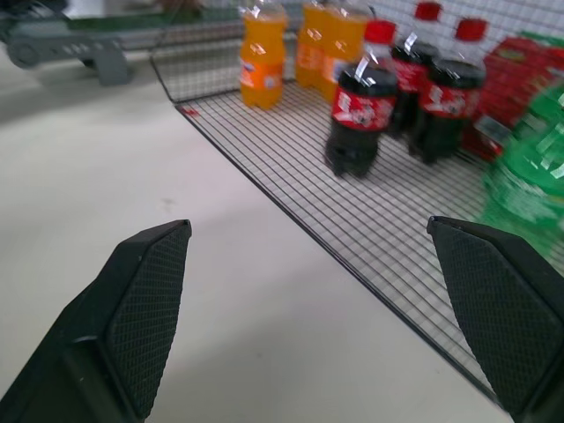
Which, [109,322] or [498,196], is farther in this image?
[498,196]

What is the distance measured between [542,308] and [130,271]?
0.246ft

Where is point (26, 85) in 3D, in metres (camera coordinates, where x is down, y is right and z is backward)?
(-0.181, -0.365, -0.495)

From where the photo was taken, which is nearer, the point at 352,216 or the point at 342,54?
the point at 352,216

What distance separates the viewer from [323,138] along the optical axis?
0.458 metres

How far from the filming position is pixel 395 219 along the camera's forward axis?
0.354 metres

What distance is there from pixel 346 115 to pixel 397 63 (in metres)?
0.124

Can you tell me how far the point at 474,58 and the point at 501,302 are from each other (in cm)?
38.2

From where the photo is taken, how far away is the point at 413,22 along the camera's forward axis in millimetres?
399

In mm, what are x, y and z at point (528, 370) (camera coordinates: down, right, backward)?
(29, 46, -63)

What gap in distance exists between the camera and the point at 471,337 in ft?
0.264

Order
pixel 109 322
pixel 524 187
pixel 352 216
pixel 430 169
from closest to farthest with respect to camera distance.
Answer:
pixel 109 322 → pixel 524 187 → pixel 352 216 → pixel 430 169

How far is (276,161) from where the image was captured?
41.0 centimetres

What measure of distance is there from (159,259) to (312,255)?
23.6cm

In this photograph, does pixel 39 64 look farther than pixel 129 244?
Yes

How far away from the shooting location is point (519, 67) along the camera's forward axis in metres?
0.450

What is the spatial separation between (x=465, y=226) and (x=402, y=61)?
382 millimetres

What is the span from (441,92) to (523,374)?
1.207ft

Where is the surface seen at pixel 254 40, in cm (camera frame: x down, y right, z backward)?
(-21.9, -3.2, -44.2)

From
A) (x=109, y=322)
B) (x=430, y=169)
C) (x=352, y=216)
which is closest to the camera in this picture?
(x=109, y=322)

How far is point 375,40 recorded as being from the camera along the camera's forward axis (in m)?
0.315

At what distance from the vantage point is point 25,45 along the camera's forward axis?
0.432 meters

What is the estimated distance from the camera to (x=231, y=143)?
1.410ft
